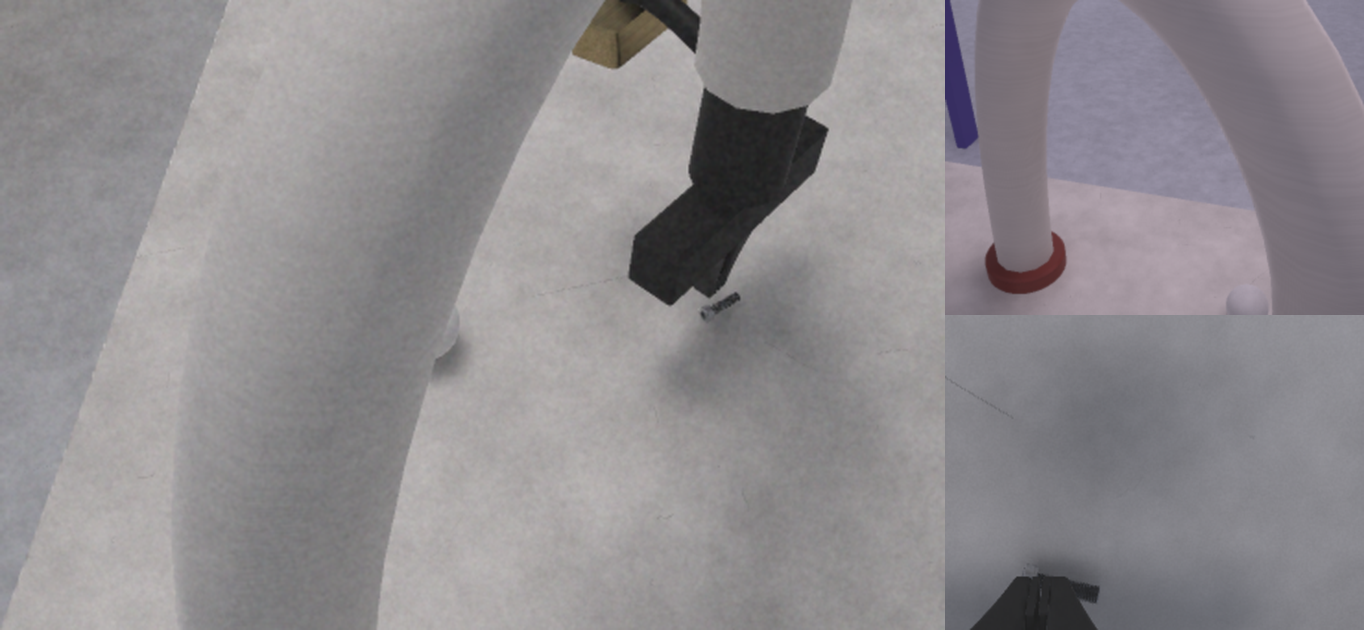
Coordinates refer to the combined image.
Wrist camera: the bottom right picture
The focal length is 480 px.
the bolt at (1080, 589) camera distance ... 16.0 centimeters
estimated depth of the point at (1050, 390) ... 14.4 centimeters
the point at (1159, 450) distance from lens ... 15.6 centimeters
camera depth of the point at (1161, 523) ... 16.4 centimeters
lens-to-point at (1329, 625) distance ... 18.6 centimeters
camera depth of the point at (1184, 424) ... 15.4 centimeters
